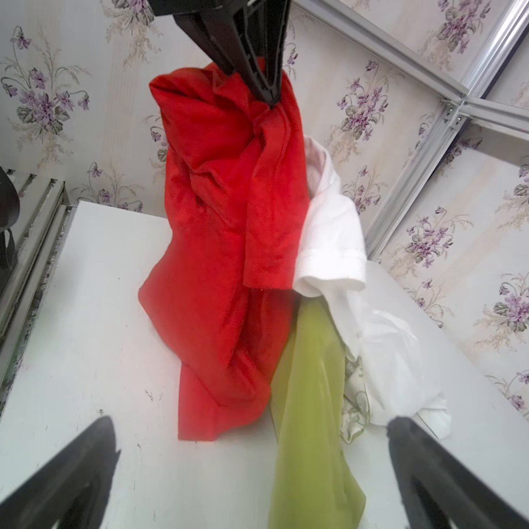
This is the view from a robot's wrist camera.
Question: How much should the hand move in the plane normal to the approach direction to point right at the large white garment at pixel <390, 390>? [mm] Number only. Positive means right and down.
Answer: (167, 193)

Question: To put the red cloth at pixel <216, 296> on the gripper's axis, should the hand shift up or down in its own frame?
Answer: down

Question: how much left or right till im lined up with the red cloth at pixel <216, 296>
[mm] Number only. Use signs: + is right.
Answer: -23

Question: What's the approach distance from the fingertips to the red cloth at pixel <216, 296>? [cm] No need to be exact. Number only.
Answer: 13

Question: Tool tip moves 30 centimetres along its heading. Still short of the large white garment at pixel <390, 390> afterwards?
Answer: nope

